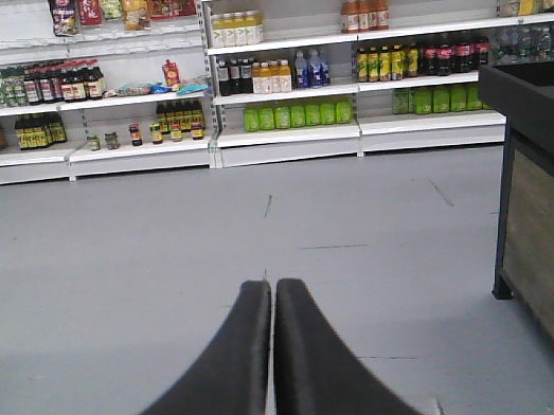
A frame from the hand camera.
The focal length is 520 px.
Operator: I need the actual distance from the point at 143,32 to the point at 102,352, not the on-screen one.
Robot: about 2290 millimetres
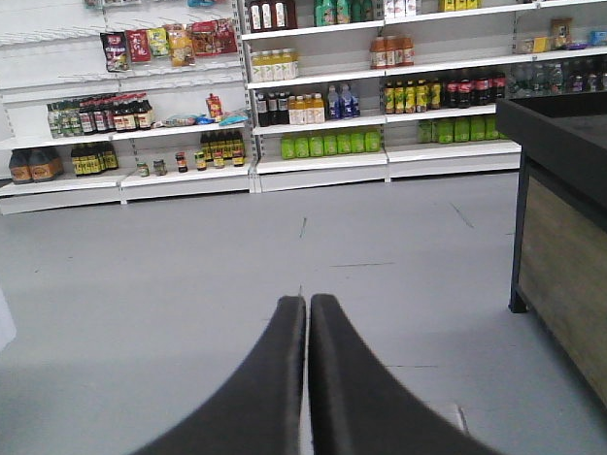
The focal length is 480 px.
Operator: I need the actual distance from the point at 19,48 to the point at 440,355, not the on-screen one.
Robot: about 3370 millimetres
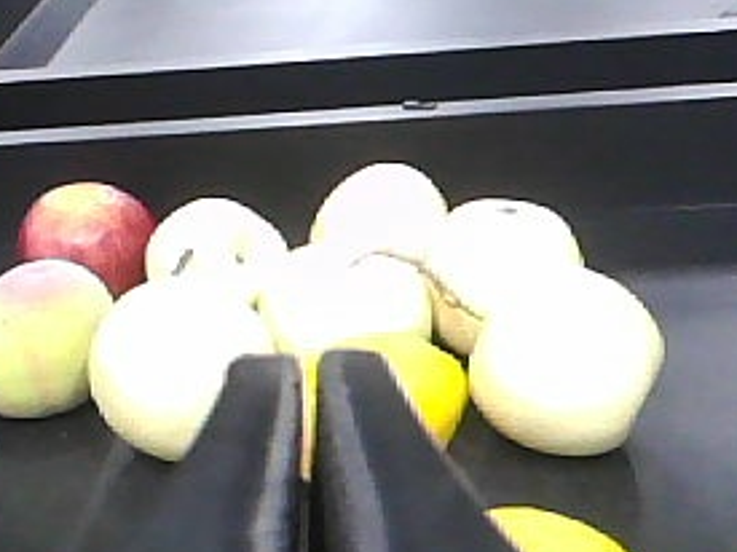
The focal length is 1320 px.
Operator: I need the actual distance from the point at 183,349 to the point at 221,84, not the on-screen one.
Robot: about 354 millimetres
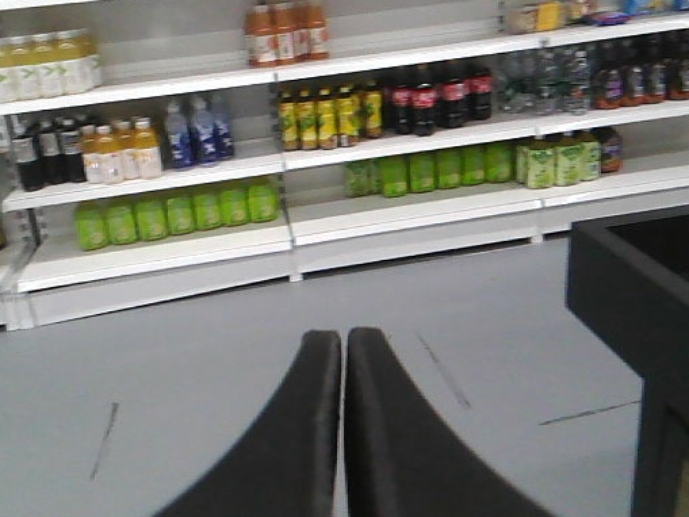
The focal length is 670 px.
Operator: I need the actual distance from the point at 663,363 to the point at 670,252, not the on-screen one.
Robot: about 159 millimetres
